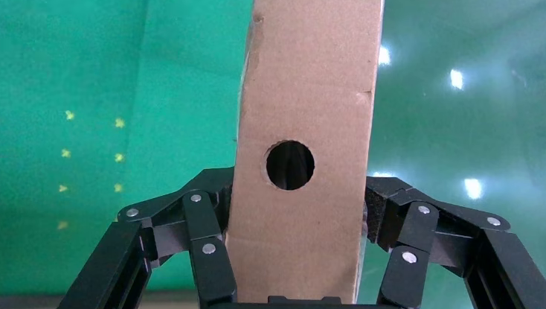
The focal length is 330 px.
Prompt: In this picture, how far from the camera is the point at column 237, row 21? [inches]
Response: 25.1

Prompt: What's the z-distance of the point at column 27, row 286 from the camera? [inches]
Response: 17.3

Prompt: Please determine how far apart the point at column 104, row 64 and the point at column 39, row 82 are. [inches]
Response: 3.8

